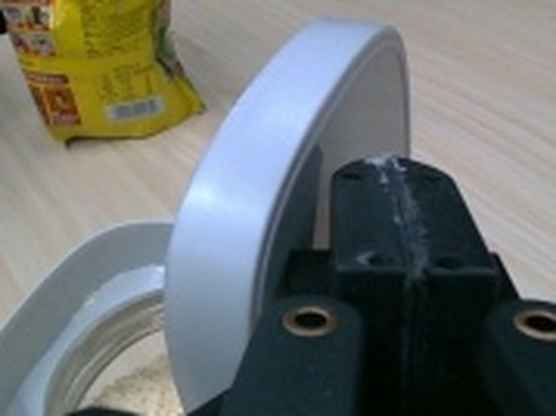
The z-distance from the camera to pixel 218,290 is 9 centimeters.
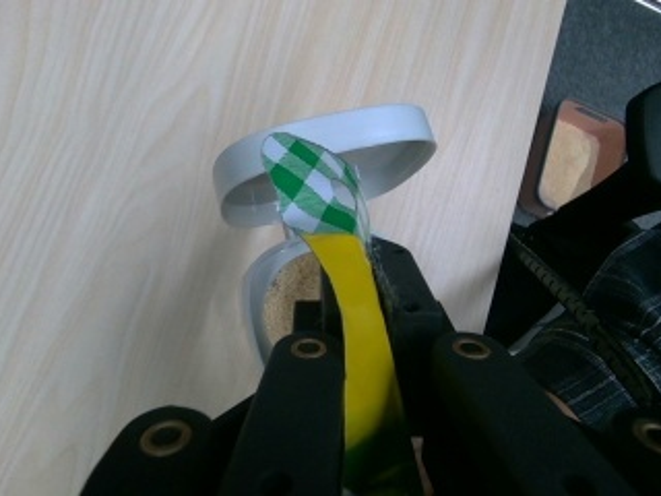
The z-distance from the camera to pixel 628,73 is 111 centimeters.
